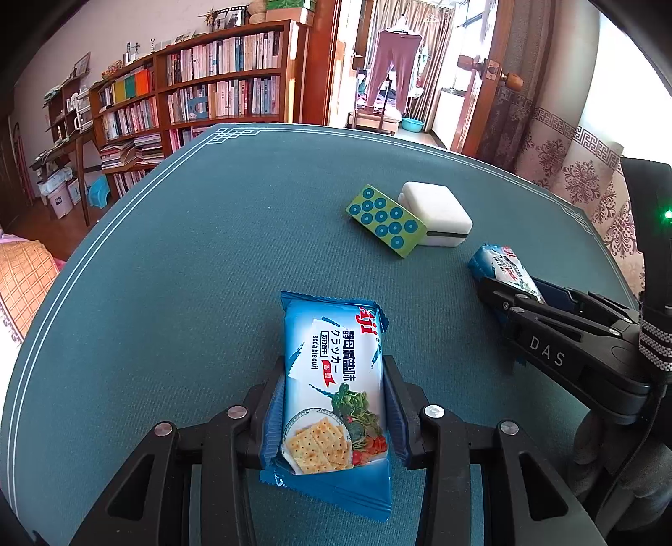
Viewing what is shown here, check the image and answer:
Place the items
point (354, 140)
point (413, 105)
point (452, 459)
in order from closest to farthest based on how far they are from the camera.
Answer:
point (452, 459) < point (354, 140) < point (413, 105)

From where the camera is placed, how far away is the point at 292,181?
240 mm

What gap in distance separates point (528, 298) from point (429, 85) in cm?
440.9

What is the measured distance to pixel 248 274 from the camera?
165 mm

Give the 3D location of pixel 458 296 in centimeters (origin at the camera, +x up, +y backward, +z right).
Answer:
(-0.1, -17.1, 8.5)

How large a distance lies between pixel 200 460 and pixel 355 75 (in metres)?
3.114

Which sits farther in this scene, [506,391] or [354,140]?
[354,140]

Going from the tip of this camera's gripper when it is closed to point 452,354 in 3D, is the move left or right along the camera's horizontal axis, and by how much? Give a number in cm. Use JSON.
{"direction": "right", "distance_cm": 6.9}

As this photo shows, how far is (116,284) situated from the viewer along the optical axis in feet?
0.484

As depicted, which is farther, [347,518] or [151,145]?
[151,145]

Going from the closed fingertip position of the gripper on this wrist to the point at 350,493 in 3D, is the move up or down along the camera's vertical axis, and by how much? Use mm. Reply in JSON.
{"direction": "down", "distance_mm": 45}

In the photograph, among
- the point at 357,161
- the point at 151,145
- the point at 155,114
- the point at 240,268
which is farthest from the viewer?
the point at 151,145

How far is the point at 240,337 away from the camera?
0.138 meters

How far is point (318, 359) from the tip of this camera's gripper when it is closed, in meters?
0.025

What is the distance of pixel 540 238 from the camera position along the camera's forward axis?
0.241 m

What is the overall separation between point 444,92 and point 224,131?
13.471ft

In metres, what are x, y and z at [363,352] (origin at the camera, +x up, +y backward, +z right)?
(-0.025, -0.112, 0.011)

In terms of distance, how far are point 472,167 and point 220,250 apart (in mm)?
377

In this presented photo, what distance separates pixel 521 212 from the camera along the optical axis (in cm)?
27.2

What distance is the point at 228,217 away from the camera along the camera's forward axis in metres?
0.199

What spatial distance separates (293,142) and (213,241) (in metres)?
0.216

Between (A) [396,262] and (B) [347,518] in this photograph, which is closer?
(B) [347,518]

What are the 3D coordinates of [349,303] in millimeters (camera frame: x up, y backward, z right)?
(-4, -127, 6)

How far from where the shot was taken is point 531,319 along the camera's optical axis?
0.333 feet

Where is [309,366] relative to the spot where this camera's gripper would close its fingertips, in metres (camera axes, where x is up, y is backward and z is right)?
(0.005, 0.025, -0.012)

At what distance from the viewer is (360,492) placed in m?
0.082

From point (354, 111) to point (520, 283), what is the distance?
321.4cm
